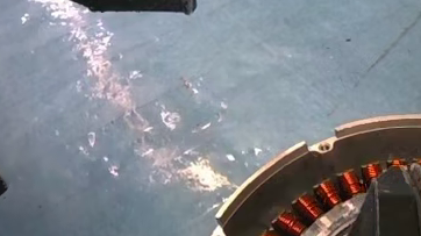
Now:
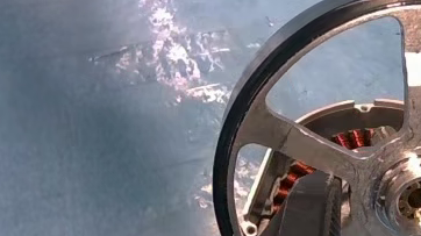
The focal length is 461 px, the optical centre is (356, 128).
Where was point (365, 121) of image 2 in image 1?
[333, 164]
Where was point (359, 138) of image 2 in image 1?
[332, 192]
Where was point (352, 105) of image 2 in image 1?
[306, 148]
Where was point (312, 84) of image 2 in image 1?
[259, 139]
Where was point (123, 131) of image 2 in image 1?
out of view
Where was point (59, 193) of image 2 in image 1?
out of view
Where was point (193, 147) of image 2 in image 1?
out of view
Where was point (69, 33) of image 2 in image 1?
out of view
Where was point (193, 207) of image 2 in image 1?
out of view
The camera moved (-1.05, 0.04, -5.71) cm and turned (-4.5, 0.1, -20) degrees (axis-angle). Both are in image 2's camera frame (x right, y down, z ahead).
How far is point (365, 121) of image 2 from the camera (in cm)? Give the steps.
Same point in image 1: (333, 164)
Lens distortion: small
With the camera's turn undone = (333, 164) rotated by (4.5, -0.1, 20) degrees = (328, 118)
Parallax in x = 328 − 365 = -37 px
Pixels from centre = 328 − 356 = -28 px
Depth = (focal length × move right − pixels from centre × move ahead) / parallax = (461 × (-1.05) − (-28) × (-5.71)) / (-37) = (-484.05 − 159.88) / (-37) = -643.93 / (-37) = 17.4 cm
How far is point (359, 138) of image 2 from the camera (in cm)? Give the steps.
Same point in image 1: (332, 192)
Lens distortion: small
With the camera's turn undone = (332, 192) rotated by (4.5, -0.1, 20) degrees = (317, 144)
Parallax in x = 317 − 359 = -42 px
Pixels from centre = 317 − 356 = -39 px
Depth = (focal length × move right − pixels from centre × move ahead) / parallax = (461 × (-1.05) − (-39) × (-5.71)) / (-42) = (-484.05 − 222.69) / (-42) = -706.74 / (-42) = 16.8 cm
